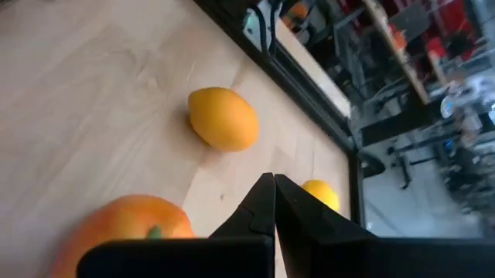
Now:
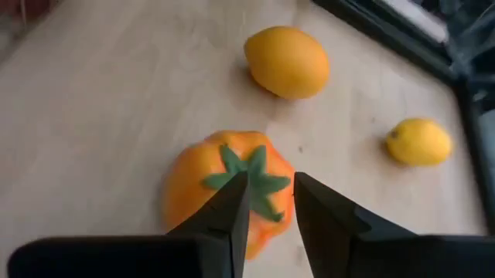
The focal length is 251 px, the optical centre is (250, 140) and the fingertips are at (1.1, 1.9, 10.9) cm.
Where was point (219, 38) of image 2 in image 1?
[166, 82]
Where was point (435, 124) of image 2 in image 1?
[331, 187]
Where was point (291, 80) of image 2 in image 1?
[226, 137]
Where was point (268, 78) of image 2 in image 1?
[207, 131]
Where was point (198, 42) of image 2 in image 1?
[145, 81]
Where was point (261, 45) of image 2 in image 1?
[204, 101]
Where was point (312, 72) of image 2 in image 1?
[245, 133]
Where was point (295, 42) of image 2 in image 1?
[234, 105]
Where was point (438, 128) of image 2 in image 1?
[332, 190]
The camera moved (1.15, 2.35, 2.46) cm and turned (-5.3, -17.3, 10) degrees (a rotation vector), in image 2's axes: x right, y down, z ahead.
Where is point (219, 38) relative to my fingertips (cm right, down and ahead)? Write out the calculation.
In image 1: (166, 82)
Lens distortion: small
With the camera's turn undone = (166, 82) rotated by (5.3, 17.3, -10) degrees = (233, 70)
Parallax in y = 70 - 38 = 32 px
Pixels from centre = 70 - 140 = -70 px
Depth = (focal length × move down - pixels from centre × move ahead) / parallax = (251 × 2.35 - (-70) × 2.46) / 32 = (589.85 - (-172.2)) / 32 = 762.05 / 32 = 23.8 cm
Right of the camera = (x - centre x) × depth / focal length = (219 - 250) × 23.8 / 251 = -2.9 cm
Down from the camera = (y - centre y) × depth / focal length = (38 - 140) × 23.8 / 251 = -9.7 cm
Offset = (right, down, depth) - fingertips = (-2.9, -9.7, 23.8) - (1.1, 1.9, 10.9) = (-4.0, -11.6, 12.9) cm
Between the fingers? no
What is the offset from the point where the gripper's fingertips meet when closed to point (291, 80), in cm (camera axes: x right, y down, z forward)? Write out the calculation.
In image 1: (226, 137)
Lens distortion: small
With the camera's turn undone = (226, 137) rotated by (5.3, 17.3, -10) degrees = (300, 111)
Parallax in y = 111 - 80 = 31 px
Pixels from centre = 111 - 140 = -29 px
Depth = (focal length × move down - pixels from centre × move ahead) / parallax = (251 × 2.35 - (-29) × 2.46) / 31 = (589.85 - (-71.34)) / 31 = 661.19 / 31 = 21.3 cm
Right of the camera = (x - centre x) × depth / focal length = (291 - 250) × 21.3 / 251 = 3.5 cm
Down from the camera = (y - centre y) × depth / focal length = (80 - 140) × 21.3 / 251 = -5.1 cm
Offset = (right, down, depth) - fingertips = (3.5, -5.1, 21.3) - (1.1, 1.9, 10.9) = (2.4, -7.0, 10.4) cm
Between the fingers? no
